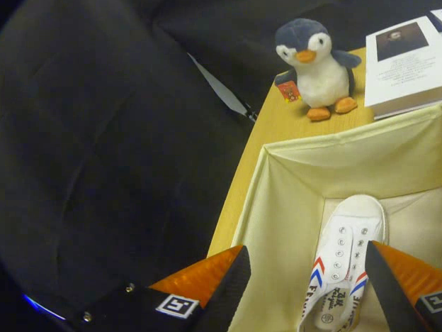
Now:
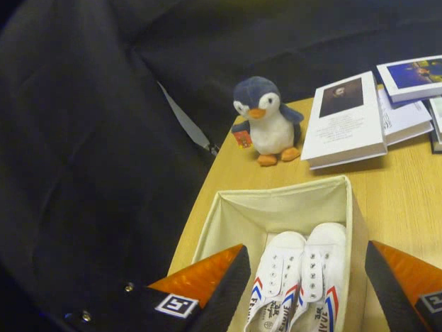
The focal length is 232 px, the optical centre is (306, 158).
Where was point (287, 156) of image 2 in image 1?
[343, 107]
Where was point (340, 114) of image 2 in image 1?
[403, 56]
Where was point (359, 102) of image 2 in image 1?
[423, 43]
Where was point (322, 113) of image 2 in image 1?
[381, 57]
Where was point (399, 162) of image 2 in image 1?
out of view
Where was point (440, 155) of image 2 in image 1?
out of view
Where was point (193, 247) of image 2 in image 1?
[234, 223]
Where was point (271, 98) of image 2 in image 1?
[322, 38]
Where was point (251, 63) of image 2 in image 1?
[287, 17]
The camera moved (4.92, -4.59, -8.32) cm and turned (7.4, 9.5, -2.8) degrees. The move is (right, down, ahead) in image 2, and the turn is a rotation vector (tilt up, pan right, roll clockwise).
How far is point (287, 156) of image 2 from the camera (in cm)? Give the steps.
Match in image 1: (343, 107)
Lens distortion: too large to triangulate
Depth by eye ≈ 55.7 cm
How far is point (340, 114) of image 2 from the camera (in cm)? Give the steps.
Match in image 1: (403, 56)
Lens distortion: too large to triangulate
Depth by eye ≈ 48.2 cm
